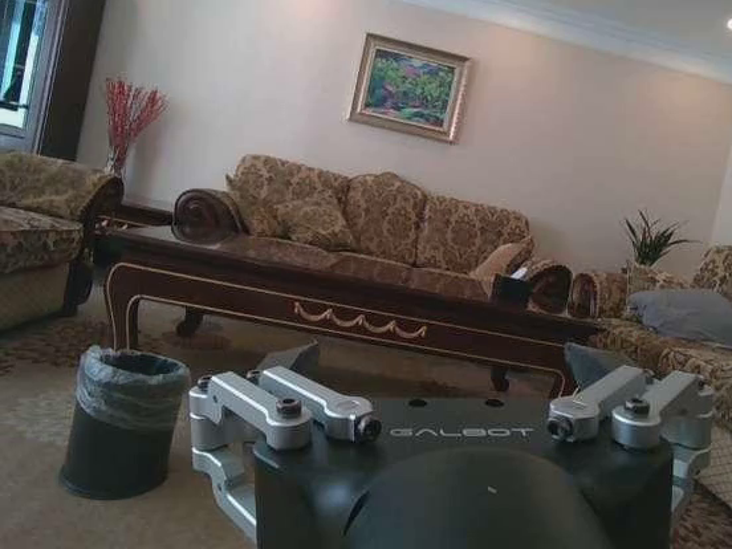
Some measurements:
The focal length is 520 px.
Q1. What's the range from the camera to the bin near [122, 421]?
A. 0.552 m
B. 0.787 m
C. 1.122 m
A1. C

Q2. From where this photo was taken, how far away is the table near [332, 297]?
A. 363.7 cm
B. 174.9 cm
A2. B

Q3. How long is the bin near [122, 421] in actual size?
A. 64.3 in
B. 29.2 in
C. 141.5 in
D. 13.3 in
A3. D

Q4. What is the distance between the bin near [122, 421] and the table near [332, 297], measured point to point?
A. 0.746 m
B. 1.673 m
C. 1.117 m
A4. A

